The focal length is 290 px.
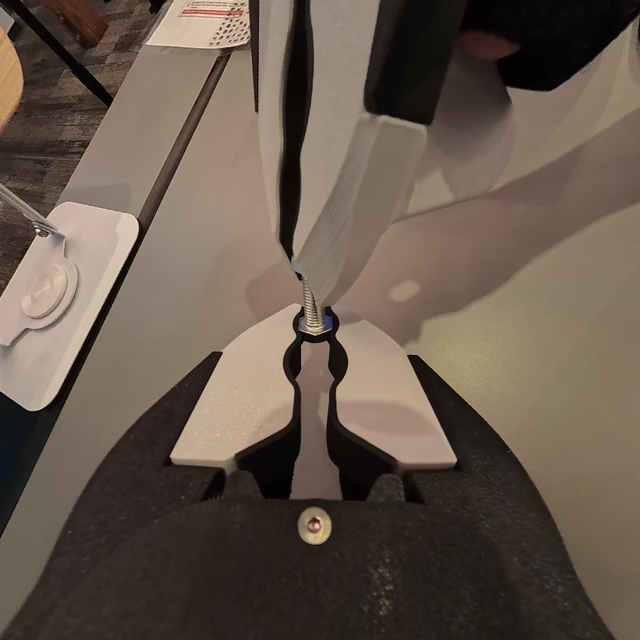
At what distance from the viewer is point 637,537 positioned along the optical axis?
145 mm

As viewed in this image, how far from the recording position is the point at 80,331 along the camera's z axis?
291 mm

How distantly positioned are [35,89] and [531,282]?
3.498m

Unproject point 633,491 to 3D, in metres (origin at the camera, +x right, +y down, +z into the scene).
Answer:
(0.164, 0.091, 0.150)

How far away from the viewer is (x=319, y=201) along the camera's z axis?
0.067 meters

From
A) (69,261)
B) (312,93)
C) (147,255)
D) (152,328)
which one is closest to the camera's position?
(312,93)

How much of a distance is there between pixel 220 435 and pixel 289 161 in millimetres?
79

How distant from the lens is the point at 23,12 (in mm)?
637

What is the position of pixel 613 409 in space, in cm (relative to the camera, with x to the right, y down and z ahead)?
(16.6, 5.1, 16.2)

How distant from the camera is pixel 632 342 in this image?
0.553 feet

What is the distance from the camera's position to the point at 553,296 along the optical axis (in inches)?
7.35

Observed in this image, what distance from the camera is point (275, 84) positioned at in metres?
0.083

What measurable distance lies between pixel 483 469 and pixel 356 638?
41mm

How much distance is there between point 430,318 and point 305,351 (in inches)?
3.77

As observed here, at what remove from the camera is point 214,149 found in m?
0.318

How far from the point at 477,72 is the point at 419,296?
0.155 metres

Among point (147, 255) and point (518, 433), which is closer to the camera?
point (518, 433)

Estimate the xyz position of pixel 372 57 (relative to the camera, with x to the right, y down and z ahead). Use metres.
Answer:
(0.008, -0.042, 0.047)

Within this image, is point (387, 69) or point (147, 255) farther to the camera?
point (147, 255)

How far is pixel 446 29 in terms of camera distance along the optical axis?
0.150ft

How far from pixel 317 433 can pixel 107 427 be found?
0.646ft

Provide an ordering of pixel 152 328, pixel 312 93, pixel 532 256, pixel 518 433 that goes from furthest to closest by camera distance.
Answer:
pixel 152 328 > pixel 532 256 > pixel 518 433 > pixel 312 93

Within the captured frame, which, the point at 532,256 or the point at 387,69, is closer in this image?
the point at 387,69
